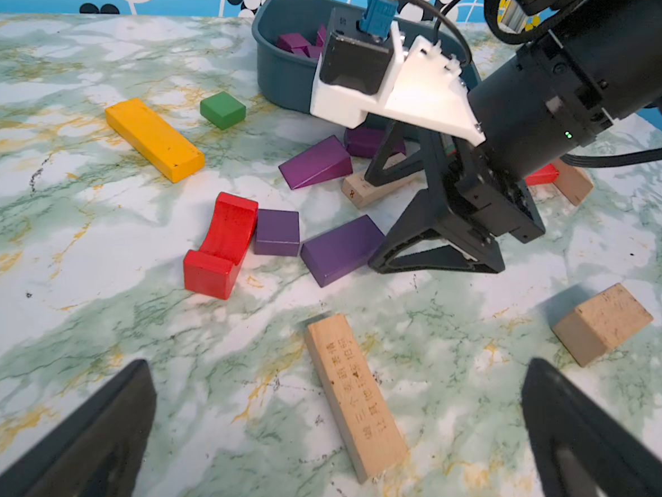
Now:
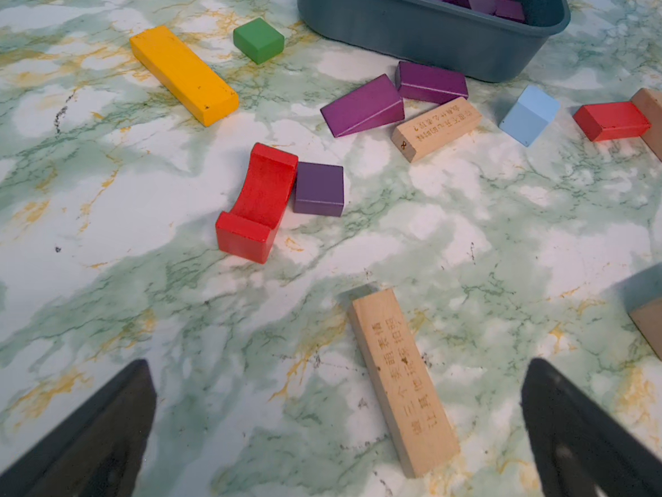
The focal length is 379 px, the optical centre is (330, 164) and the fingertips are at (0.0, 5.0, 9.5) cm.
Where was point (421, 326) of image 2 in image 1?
[372, 348]
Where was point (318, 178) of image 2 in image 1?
[276, 224]
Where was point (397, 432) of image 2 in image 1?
[350, 440]
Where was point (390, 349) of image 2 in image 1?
[343, 365]
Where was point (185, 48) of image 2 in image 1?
[156, 116]
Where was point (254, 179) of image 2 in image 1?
[219, 223]
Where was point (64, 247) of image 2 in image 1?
[35, 293]
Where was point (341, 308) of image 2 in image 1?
[299, 336]
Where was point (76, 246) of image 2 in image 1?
[47, 291]
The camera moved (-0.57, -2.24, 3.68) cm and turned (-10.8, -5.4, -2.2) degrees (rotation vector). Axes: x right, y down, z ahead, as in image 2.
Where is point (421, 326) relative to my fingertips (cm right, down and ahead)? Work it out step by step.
Match in image 1: (372, 348)
Lens distortion: small
Without the rotation = (372, 348) rotated by (10.8, 5.4, 2.2) degrees = (399, 270)
Disparity in y = 270 - 326 = -56 px
Pixels from centre = 270 - 164 = 106 px
Depth = (focal length * move down - pixels from centre * move ahead) / disparity = (379 * (-2.24) - 106 * 3.68) / (-56) = (-848.96 - 390.08) / (-56) = -1239.04 / (-56) = 22.1 cm
Right of the camera ≈ 5.3 cm
Down from the camera ≈ 8.9 cm
From the fingertips = (right, down, depth) - fingertips = (5.3, 8.9, 22.1) - (0.0, 5.0, 9.5) = (5.3, 3.9, 12.6) cm
Between the fingers? no
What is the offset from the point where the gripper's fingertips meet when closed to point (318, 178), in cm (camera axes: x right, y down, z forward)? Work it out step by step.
Match in image 1: (276, 224)
Lens distortion: small, but non-square pixels can throw off triangulation
Depth ≈ 24.3 cm
Right of the camera = (x - centre x) * depth / focal length = (318 - 330) * 24.3 / 379 = -0.8 cm
Down from the camera = (y - centre y) * depth / focal length = (178 - 164) * 24.3 / 379 = 0.9 cm
From the fingertips = (right, down, depth) - fingertips = (-0.8, 0.9, 24.3) - (0.0, 5.0, 9.5) = (-0.8, -4.1, 14.8) cm
Between the fingers? no
